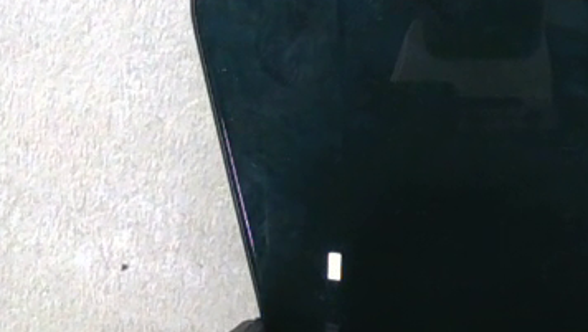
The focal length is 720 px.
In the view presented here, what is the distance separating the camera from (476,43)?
12.6 centimetres

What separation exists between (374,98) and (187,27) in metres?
0.041

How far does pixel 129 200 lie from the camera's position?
16.1 centimetres

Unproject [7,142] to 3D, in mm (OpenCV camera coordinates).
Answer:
(-57, -4, 165)

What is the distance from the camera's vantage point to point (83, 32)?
0.510 feet

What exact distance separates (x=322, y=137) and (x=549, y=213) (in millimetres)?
44

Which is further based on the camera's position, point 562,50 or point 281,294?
point 281,294

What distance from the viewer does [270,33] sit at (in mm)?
135

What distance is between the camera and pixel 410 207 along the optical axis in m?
0.135

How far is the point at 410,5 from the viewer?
12.8 centimetres

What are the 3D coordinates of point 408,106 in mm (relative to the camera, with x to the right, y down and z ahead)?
(21, -11, 131)

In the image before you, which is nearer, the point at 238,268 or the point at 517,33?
the point at 517,33

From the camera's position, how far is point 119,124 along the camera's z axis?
15.8cm

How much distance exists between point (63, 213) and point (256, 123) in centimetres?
5.2

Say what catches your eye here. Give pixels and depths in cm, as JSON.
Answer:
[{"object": "bare black phone", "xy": [420, 154], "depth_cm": 13.2}]

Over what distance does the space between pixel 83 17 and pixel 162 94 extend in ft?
0.066

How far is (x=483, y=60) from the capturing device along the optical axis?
12.6 centimetres
